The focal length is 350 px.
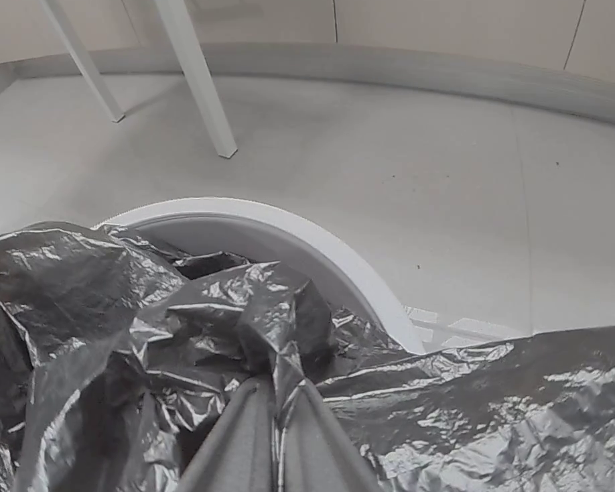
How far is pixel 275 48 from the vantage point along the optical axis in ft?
2.073

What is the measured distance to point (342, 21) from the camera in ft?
1.633

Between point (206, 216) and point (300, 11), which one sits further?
point (300, 11)

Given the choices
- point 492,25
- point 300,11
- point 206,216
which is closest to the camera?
point 206,216

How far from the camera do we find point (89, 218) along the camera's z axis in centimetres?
53.2

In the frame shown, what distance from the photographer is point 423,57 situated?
556mm

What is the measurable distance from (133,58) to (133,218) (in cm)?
80.9

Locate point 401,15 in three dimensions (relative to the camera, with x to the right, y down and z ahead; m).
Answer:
(0.155, -0.350, 0.461)

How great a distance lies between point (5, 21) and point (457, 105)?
1222 mm

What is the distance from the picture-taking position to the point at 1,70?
2.854ft

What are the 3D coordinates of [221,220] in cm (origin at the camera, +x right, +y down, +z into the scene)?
(-4.8, -1.3, 18.9)

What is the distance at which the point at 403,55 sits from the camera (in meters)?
0.565

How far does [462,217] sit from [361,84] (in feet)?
1.160

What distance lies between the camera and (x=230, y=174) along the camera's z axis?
549mm

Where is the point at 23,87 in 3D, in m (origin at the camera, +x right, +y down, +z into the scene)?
(-0.996, -0.532, 0.893)

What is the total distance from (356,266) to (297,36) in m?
0.534

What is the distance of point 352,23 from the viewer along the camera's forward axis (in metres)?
0.496

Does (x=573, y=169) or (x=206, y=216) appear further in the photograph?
(x=573, y=169)

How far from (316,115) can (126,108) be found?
461 millimetres

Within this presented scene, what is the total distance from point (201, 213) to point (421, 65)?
0.566 m

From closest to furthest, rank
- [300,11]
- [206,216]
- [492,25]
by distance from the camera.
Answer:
[206,216] < [492,25] < [300,11]

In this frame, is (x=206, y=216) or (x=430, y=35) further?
(x=430, y=35)

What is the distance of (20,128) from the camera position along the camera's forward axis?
0.739m
